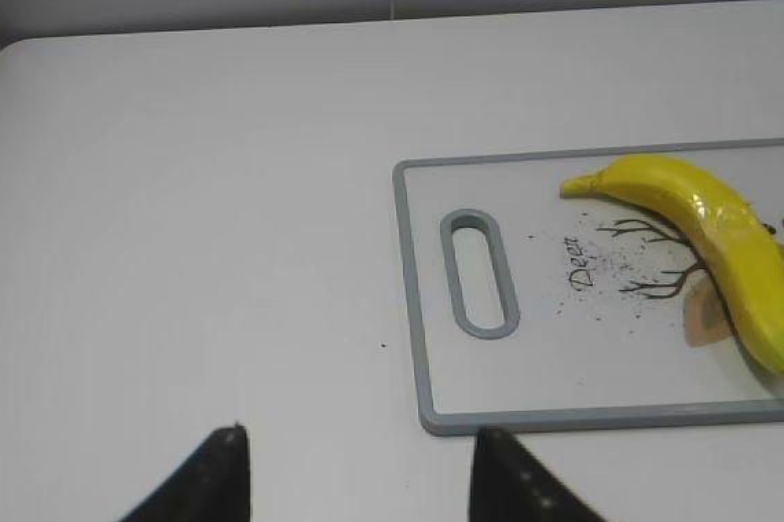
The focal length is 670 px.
If you trim the photo inward from its left edge, which gets cut off first, the handle or the banana?
[1] the handle [2] the banana
Answer: [1]
A curtain drawn across the picture starting from the right side would cover which first, the banana or the handle?
[1] the banana [2] the handle
Answer: [1]
